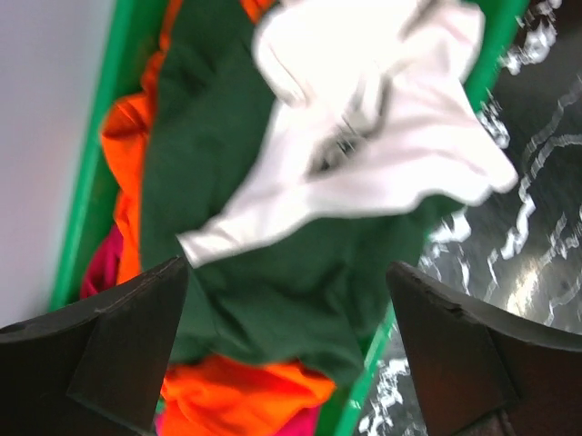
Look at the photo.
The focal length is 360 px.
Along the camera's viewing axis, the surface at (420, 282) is 116 millimeters out.
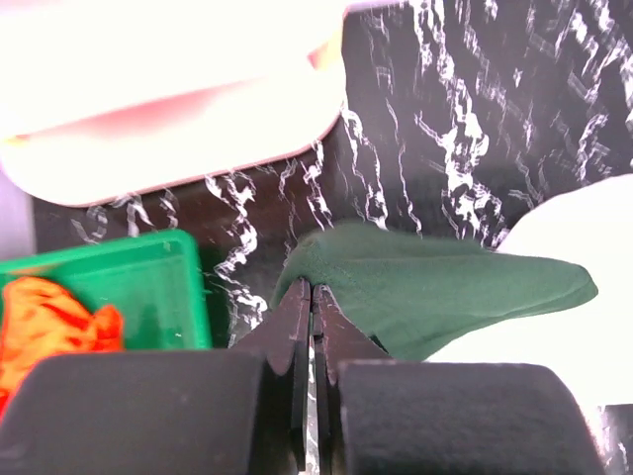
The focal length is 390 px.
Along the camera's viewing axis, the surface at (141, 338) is 418 millimeters out.
